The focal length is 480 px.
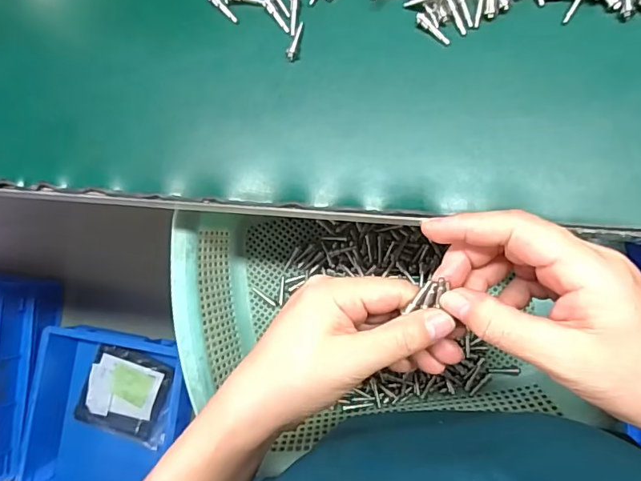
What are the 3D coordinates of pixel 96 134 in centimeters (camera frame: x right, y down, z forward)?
(-14.2, -6.8, 30.6)

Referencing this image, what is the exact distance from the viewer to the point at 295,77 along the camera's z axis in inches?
11.58

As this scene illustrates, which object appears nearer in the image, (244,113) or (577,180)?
(577,180)

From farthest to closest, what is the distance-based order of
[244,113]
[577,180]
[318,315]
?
[244,113], [577,180], [318,315]

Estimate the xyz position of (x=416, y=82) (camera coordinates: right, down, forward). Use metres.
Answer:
(0.056, -0.093, 0.286)

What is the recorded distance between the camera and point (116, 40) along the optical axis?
31.0 centimetres

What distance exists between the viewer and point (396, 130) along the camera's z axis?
0.932 ft

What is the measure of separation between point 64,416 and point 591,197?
1.130 m

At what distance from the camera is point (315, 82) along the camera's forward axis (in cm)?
29.3

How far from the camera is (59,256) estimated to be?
1.077m

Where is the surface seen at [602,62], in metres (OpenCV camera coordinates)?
(0.156, -0.098, 0.274)

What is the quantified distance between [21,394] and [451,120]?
3.392 feet

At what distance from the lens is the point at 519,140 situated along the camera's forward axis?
274 mm

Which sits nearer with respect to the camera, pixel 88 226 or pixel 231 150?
pixel 231 150

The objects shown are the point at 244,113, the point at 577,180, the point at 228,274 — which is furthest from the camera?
the point at 228,274

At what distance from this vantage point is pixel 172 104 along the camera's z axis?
301mm

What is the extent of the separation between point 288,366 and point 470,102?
7.06 inches

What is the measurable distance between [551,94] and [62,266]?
3.551 ft

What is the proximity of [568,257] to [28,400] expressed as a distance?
1069 mm

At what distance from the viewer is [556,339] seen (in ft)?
0.694

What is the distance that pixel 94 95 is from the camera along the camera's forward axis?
12.14 inches

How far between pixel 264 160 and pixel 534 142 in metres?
0.153
